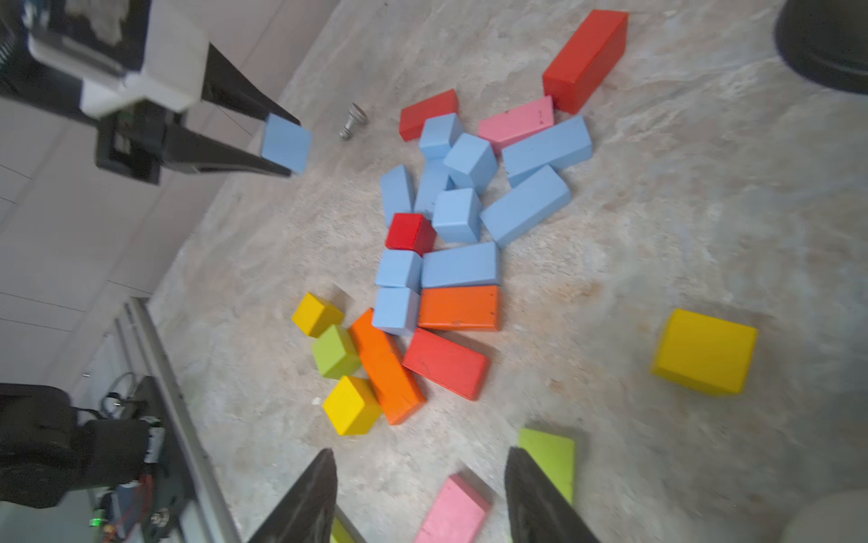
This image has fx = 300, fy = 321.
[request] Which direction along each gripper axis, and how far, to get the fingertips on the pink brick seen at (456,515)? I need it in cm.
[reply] right by 2.1, down by 11.2, forward by 4.7
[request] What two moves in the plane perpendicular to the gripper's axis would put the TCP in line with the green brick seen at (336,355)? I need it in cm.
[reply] left by 7.2, down by 7.1
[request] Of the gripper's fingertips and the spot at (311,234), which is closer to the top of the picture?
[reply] the spot at (311,234)
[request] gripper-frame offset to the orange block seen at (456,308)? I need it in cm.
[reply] right by 2.5, down by 2.8, forward by 13.7
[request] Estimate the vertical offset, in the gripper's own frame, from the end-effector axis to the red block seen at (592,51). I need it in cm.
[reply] up by 13.4
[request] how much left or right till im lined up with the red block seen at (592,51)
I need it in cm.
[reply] right by 12.7
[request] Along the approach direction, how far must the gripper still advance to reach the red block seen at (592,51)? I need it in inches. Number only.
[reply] 8.5
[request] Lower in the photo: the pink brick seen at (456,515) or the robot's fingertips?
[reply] the pink brick seen at (456,515)
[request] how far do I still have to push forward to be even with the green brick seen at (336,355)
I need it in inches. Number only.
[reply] 5.5
